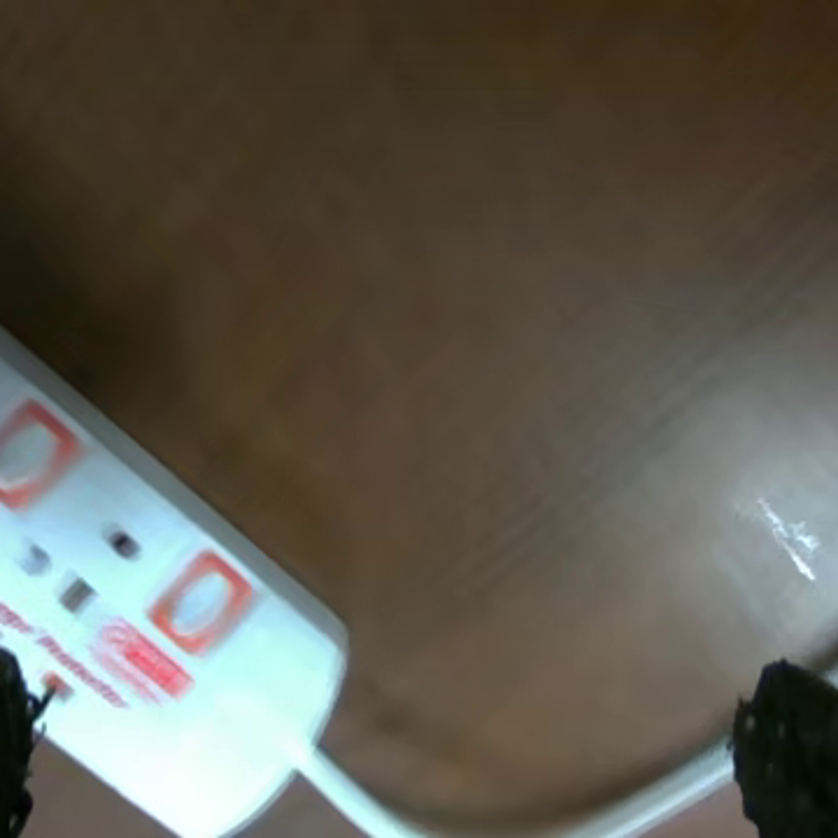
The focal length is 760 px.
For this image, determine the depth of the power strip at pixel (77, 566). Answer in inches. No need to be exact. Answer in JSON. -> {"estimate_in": 7}
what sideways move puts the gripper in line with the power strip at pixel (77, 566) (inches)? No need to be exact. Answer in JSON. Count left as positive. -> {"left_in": 3}
